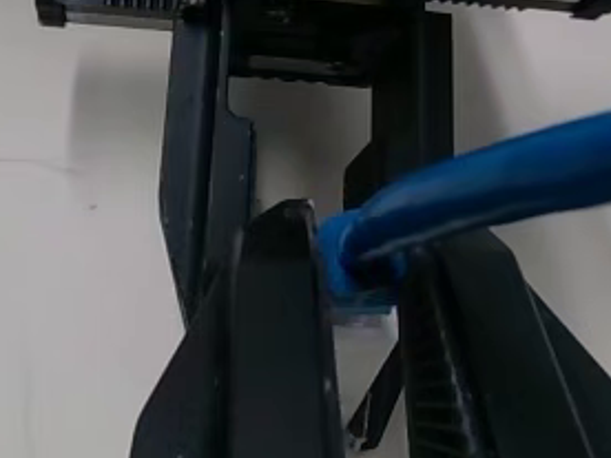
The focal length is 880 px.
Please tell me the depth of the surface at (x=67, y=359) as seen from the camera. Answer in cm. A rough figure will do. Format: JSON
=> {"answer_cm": 15}
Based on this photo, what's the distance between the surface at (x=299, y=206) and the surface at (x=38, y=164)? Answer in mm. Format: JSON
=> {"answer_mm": 98}
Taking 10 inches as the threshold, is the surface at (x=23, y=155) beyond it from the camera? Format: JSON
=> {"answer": false}
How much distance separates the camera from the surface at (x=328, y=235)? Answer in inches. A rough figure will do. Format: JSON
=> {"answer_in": 3}
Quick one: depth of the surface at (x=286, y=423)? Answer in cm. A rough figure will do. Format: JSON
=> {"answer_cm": 7}
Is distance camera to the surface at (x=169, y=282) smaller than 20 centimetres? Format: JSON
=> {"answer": true}
